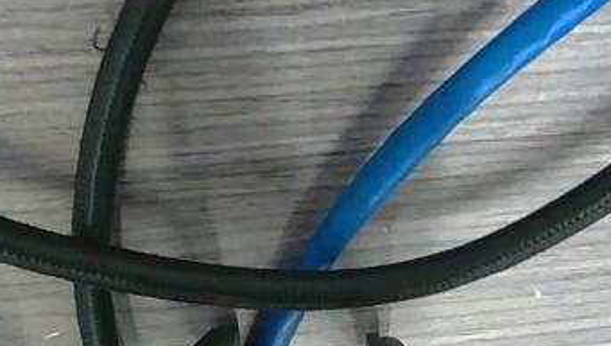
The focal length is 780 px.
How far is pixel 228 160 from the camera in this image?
12.5 centimetres

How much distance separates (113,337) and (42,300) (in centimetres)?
1.4

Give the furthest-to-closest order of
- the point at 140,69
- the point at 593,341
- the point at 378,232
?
the point at 593,341 > the point at 378,232 > the point at 140,69

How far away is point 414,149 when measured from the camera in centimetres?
11.9

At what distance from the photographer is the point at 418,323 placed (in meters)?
0.150

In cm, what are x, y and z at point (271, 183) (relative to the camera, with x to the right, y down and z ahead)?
(-0.6, 0.2, 12.8)

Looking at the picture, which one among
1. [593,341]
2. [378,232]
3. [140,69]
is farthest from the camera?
[593,341]

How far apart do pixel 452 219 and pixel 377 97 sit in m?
0.029

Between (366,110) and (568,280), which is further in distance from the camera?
(568,280)

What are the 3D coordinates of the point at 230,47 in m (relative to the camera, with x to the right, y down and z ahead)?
(-0.011, -0.018, 0.115)

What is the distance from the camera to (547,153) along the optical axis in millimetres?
131

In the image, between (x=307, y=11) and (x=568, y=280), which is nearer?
(x=307, y=11)

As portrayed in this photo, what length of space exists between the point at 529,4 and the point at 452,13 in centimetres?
1.2

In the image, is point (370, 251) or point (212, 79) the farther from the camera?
point (370, 251)

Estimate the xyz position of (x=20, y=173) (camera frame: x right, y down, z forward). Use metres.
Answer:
(-0.045, 0.000, 0.123)

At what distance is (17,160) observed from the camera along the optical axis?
0.121 metres

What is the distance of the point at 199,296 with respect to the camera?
12.4 cm

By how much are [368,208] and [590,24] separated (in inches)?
1.72

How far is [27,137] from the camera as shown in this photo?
11.9cm

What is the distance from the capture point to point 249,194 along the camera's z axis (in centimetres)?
12.9

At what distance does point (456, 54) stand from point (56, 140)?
0.062m

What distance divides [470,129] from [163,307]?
0.207 feet

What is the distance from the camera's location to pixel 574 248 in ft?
0.469
